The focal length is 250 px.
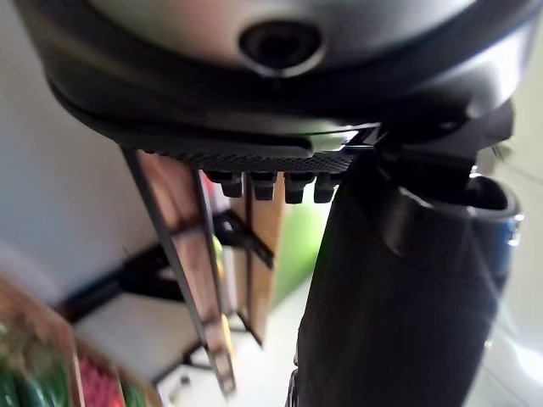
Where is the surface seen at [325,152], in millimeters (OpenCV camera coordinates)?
(11, -18, 68)

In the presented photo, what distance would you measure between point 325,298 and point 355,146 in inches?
1.65

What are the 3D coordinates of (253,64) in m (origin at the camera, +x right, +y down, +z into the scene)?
(-0.006, -0.029, 0.048)

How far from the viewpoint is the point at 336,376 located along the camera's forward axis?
0.069 metres

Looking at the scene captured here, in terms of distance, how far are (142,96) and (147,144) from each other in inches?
0.51

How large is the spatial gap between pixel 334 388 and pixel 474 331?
0.129 ft

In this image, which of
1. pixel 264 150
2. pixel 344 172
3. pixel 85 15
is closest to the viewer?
pixel 85 15

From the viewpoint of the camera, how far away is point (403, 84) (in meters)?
0.047

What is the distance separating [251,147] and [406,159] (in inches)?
1.42

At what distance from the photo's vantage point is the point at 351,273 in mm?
62

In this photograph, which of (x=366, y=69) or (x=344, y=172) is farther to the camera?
(x=344, y=172)

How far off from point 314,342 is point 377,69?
7.2 centimetres

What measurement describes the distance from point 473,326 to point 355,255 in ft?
0.090

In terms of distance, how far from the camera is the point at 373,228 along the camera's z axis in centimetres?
5.7

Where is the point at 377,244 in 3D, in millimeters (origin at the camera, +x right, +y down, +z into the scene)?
(21, 6, 56)

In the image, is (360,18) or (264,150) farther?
(264,150)

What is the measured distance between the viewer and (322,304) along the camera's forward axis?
72 millimetres

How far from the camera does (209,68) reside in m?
0.049

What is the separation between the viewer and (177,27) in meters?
0.042

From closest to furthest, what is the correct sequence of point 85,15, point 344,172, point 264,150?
point 85,15, point 264,150, point 344,172

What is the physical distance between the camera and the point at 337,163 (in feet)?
0.248

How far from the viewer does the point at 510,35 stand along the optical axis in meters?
0.040

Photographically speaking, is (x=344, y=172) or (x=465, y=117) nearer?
(x=465, y=117)
